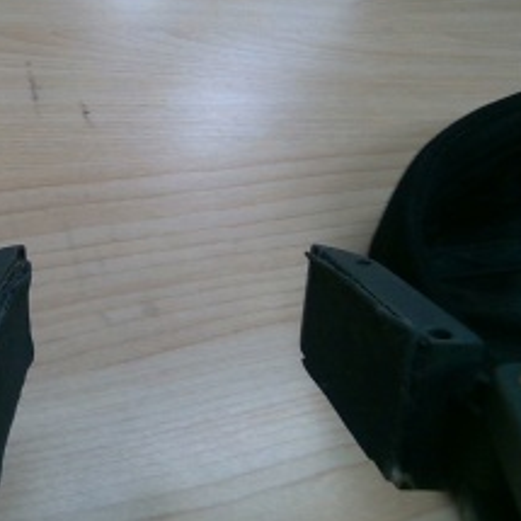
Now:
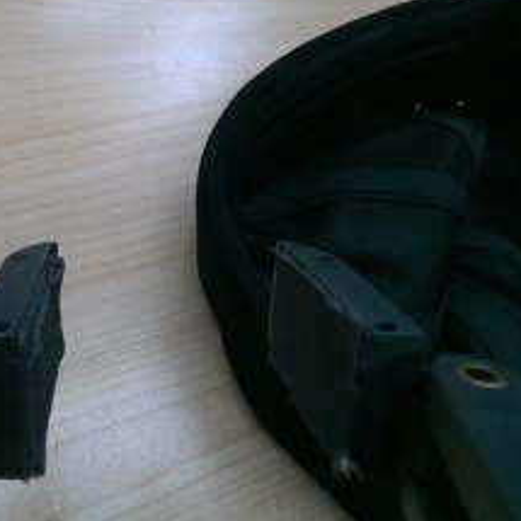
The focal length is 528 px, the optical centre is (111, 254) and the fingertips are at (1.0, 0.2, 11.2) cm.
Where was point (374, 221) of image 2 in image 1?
out of view
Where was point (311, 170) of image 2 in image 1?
[485, 235]
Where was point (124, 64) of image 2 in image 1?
[269, 104]
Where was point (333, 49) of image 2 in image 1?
[513, 114]
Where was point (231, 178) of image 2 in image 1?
[414, 235]
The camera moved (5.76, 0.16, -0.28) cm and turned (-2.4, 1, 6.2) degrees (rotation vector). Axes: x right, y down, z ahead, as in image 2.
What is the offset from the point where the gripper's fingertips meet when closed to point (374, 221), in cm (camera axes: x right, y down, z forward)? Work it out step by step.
Match in image 1: out of view, so can't triangulate
Depth by eye ≈ 17.4 cm
Right of the camera = (x − centre x) × depth ÷ focal length = (374 − 111) × 17.4 ÷ 528 = 8.7 cm
Down from the camera = (y − centre y) × depth ÷ focal length = (221 − 254) × 17.4 ÷ 528 = -1.1 cm
From the fingertips = (right, down, depth) − fingertips = (8.7, -1.1, 17.4) − (1.0, 0.2, 11.2) = (7.7, -1.3, 6.2) cm
If I closed now, would that point be between the fingertips? no
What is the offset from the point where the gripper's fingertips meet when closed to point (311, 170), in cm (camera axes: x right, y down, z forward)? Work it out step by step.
Match in image 1: (485, 235)
Lens distortion: small
Corrected for the turn = (485, 235) rotated by (2.4, -1, -6.2) degrees = (467, 174)
Disparity in x = 467 − 311 = 156 px
Pixels from centre = 467 − 111 = 356 px
Depth = (focal length × move right − pixels from centre × move ahead) ÷ disparity = (528 × 5.76 − 356 × (-0.28)) ÷ 156 = (3041.28 − (-99.68)) ÷ 156 = 3140.96 ÷ 156 = 20.1 cm
Right of the camera = (x − centre x) × depth ÷ focal length = (311 − 111) × 20.1 ÷ 528 = 7.6 cm
Down from the camera = (y − centre y) × depth ÷ focal length = (170 − 254) × 20.1 ÷ 528 = -3.2 cm
From the fingertips = (right, down, depth) − fingertips = (7.6, -3.2, 20.1) − (1.0, 0.2, 11.2) = (6.6, -3.4, 8.9) cm
If I closed now, would that point be between the fingertips? no
